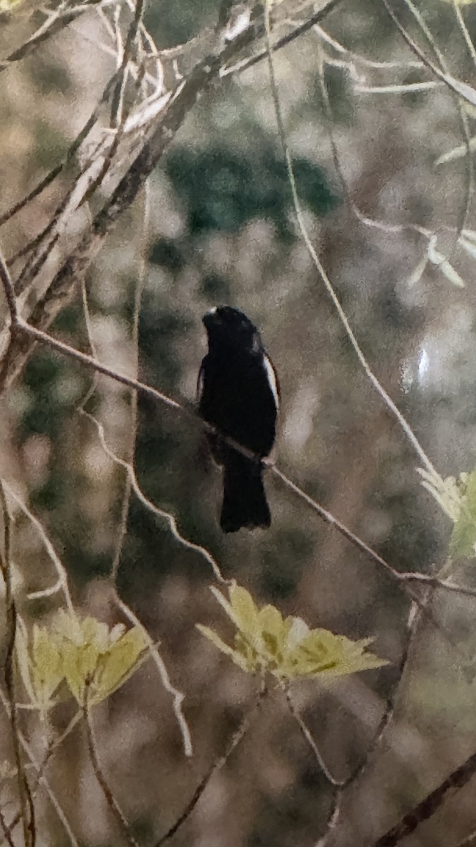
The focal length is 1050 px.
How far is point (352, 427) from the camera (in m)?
0.64
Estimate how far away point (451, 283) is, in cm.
63.3
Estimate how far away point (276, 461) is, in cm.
63.3
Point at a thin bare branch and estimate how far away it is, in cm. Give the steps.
Pixel: (152, 507)
Endpoints: (83, 411), (223, 583)
Size in pixels = √((223 − 83)² + (583 − 411)²) = 222 px
Physical size ≈ 13.4 cm
Depth = focal length × physical size ÷ size in pixels = 1050 × 13.4 ÷ 222 = 63.4 cm
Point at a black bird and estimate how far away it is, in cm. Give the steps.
Pixel: (238, 412)
Endpoints: (230, 305), (249, 528)
Size in pixels = √((249 − 230)² + (528 − 305)²) = 224 px
Physical size ≈ 13.4 cm
Depth = focal length × physical size ÷ size in pixels = 1050 × 13.4 ÷ 224 = 62.8 cm
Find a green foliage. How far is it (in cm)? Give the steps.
Pixel: (285, 643)
Endpoints: (197, 624), (387, 663)
Size in pixels = √((387 − 197)² + (663 − 624)²) = 194 px
Physical size ≈ 11.8 cm
Depth = focal length × physical size ÷ size in pixels = 1050 × 11.8 ÷ 194 = 63.9 cm
